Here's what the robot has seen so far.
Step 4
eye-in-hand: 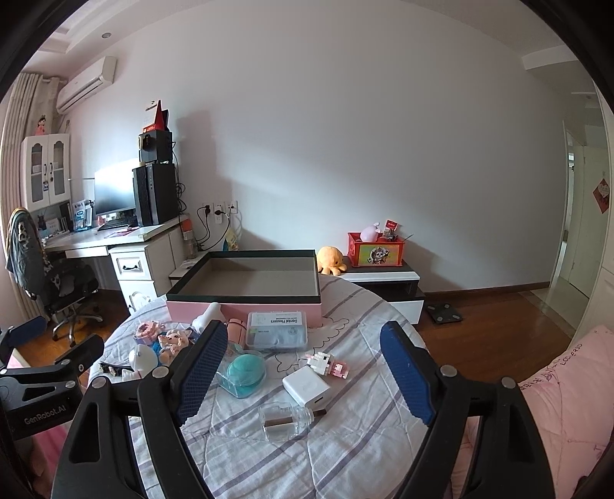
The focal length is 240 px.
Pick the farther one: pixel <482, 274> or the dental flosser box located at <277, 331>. Pixel <482, 274>.
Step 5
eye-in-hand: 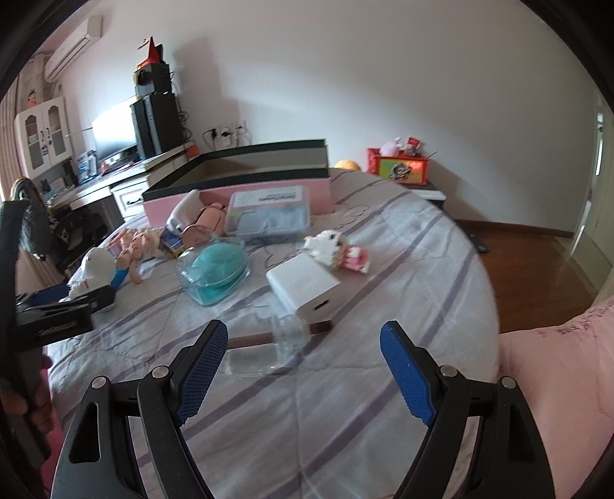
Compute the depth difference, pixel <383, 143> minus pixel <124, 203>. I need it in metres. 0.26 m.
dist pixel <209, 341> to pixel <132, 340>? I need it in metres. 0.12 m.
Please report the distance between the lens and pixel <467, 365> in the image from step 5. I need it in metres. 0.11 m.
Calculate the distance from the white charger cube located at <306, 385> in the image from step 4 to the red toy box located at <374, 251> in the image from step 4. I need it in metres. 1.22 m.
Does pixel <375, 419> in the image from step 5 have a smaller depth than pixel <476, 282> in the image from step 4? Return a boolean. True
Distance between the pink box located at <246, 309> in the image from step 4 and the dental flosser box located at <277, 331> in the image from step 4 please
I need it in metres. 0.08 m.
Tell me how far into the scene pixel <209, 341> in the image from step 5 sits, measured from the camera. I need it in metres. 0.09 m.
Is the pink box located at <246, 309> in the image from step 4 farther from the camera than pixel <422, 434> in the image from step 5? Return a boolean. True
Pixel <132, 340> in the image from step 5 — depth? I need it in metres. 0.15 m.
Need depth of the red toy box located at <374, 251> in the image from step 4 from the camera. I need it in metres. 1.38 m.
